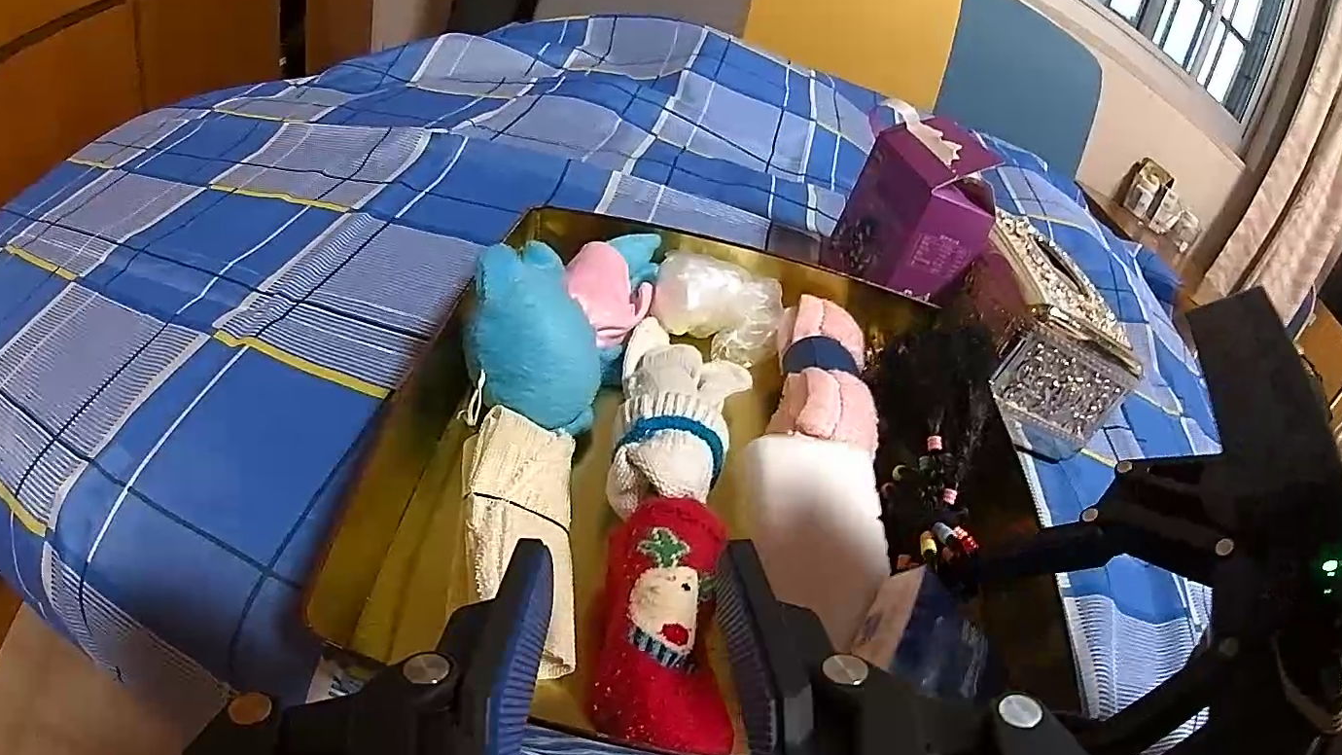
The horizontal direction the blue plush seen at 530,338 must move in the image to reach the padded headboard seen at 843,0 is right.
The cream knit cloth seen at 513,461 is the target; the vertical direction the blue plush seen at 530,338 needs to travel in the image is down.
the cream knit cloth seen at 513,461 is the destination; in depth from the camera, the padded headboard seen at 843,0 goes closer
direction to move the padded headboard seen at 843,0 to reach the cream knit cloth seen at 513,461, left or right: left
